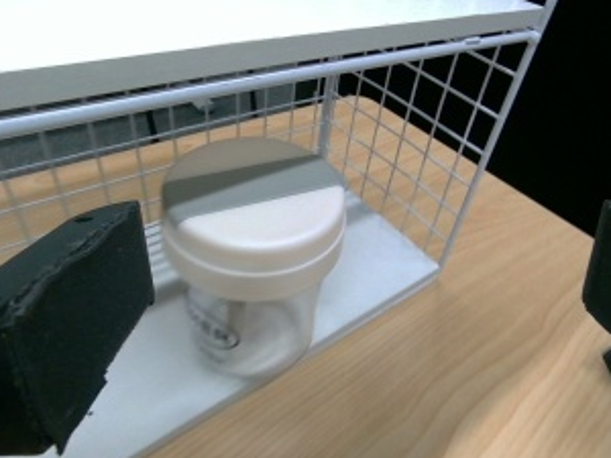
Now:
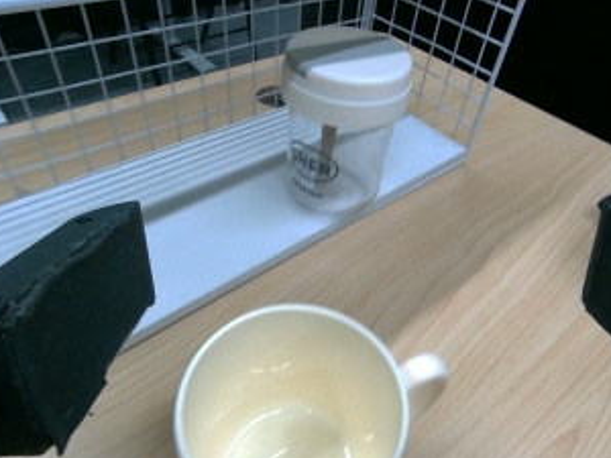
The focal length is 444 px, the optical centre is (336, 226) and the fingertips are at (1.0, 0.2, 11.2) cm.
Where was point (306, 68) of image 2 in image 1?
[180, 216]
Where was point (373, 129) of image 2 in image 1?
[286, 294]
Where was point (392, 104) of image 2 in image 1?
[307, 269]
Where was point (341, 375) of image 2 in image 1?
out of view
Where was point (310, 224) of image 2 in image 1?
[214, 390]
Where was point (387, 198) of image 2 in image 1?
[330, 340]
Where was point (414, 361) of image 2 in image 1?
out of view
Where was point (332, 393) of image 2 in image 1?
out of view
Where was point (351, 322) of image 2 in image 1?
out of view
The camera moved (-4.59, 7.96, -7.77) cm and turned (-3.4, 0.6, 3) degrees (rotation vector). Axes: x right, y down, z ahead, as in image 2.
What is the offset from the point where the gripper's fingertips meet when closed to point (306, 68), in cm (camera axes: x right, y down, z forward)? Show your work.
Match in image 1: (180, 216)
Lens distortion: small
Without the rotation = (180, 216) rotated by (3.4, -0.6, -3) degrees = (173, 198)
Parallax in x = 173 - 306 = -133 px
Pixels from centre = 173 - 336 = -163 px
Depth = (focal length * move right - pixels from centre * move ahead) / parallax = (444 * (-4.59) - (-163) * (-7.77)) / (-133) = (-2037.96 - 1266.51) / (-133) = -3304.47 / (-133) = 24.8 cm
Right of the camera = (x - centre x) * depth / focal length = (306 - 336) * 24.8 / 444 = -1.7 cm
Down from the camera = (y - centre y) * depth / focal length = (68 - 226) * 24.8 / 444 = -8.8 cm
Offset = (right, down, depth) - fingertips = (-1.7, -8.8, 24.8) - (1.0, 0.2, 11.2) = (-2.7, -9.0, 13.6) cm
Would the fingertips close on that exact spot? no
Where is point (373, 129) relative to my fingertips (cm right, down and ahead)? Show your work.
Match in image 1: (286, 294)
Lens distortion: small
Without the rotation = (286, 294) rotated by (3.4, -0.6, -3) degrees = (285, 270)
Parallax in y = 270 - 129 = 141 px
Pixels from centre = 270 - 226 = 44 px
Depth = (focal length * move down - pixels from centre * move ahead) / parallax = (444 * 7.96 - 44 * (-7.77)) / 141 = (3534.24 - (-341.88)) / 141 = 3876.12 / 141 = 27.5 cm
Right of the camera = (x - centre x) * depth / focal length = (373 - 336) * 27.5 / 444 = 2.3 cm
Down from the camera = (y - centre y) * depth / focal length = (129 - 226) * 27.5 / 444 = -6.0 cm
Offset = (right, down, depth) - fingertips = (2.3, -6.0, 27.5) - (1.0, 0.2, 11.2) = (1.3, -6.2, 16.3) cm
Would the fingertips close on that exact spot? no
